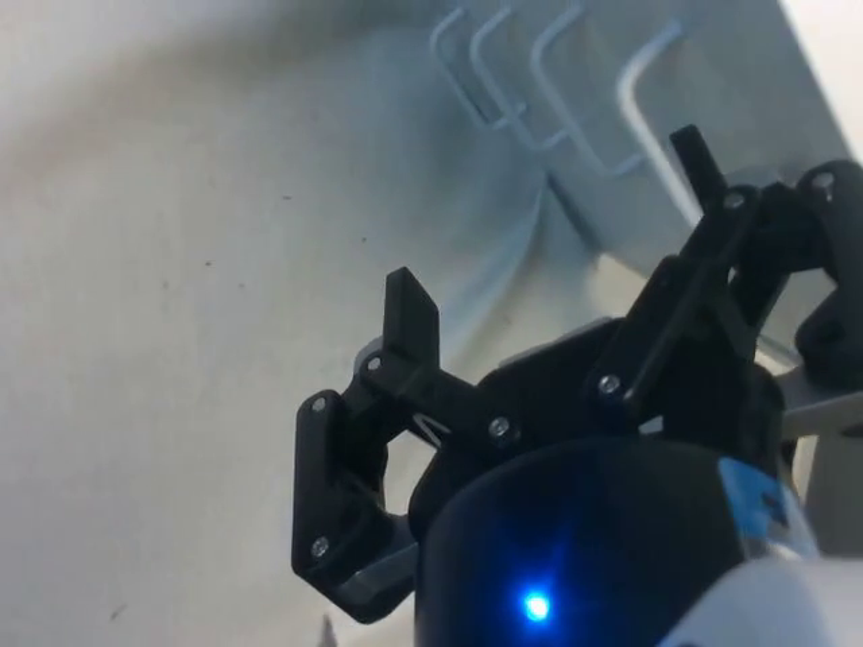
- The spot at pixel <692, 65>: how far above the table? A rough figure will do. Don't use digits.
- twenty-eight centimetres
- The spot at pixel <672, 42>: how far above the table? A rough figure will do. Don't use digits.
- twenty-eight centimetres
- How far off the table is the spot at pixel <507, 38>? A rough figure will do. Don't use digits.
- twelve centimetres
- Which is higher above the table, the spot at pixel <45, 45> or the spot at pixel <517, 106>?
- the spot at pixel <517, 106>
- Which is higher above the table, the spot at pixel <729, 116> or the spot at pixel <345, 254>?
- the spot at pixel <729, 116>
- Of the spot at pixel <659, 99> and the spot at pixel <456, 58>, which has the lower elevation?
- the spot at pixel <456, 58>
